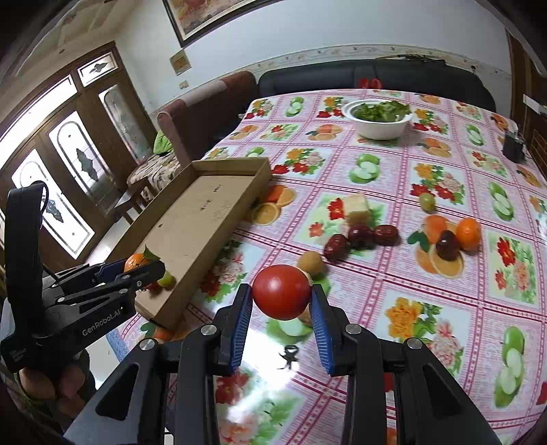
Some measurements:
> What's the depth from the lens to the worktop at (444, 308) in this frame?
0.146 m
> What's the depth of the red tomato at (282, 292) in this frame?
0.108 m
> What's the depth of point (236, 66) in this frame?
1.542 m
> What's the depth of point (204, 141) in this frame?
1.382 m
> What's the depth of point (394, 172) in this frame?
0.286 m
